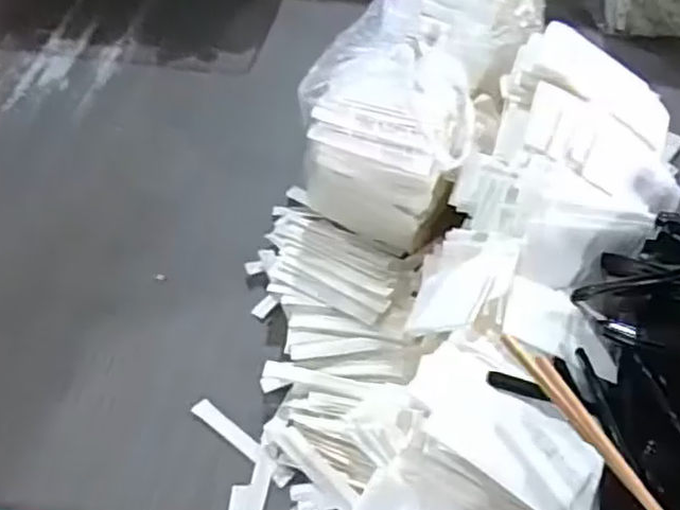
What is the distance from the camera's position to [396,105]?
52.8 centimetres

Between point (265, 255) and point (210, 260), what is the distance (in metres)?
0.052

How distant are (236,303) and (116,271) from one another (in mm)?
107

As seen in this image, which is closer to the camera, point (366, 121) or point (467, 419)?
point (467, 419)

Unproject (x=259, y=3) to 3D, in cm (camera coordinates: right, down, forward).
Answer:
(-8.5, -27.5, 82.8)

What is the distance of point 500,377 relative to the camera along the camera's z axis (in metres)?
0.436

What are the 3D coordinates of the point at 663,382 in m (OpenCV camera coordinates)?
(0.195, 0.077, 0.410)

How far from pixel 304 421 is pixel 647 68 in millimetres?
527

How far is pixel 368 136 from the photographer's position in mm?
523

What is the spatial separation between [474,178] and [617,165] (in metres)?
0.108

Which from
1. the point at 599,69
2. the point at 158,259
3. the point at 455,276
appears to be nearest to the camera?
the point at 455,276

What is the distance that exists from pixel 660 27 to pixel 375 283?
45.4 centimetres

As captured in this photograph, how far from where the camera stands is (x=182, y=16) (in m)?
0.817

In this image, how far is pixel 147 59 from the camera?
0.791m

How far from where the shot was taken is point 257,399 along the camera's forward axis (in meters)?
0.545

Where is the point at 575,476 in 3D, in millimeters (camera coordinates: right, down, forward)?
(139, 131, 405)

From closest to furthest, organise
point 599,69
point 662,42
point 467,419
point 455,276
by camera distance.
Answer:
point 467,419 → point 455,276 → point 599,69 → point 662,42

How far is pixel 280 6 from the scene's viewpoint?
0.821m

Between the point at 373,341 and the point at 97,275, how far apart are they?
0.241 metres

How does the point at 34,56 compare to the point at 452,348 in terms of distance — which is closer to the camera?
the point at 452,348

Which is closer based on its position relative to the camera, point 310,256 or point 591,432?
point 591,432

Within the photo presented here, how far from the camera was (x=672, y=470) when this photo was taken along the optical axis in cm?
39.6

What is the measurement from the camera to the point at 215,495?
503 millimetres
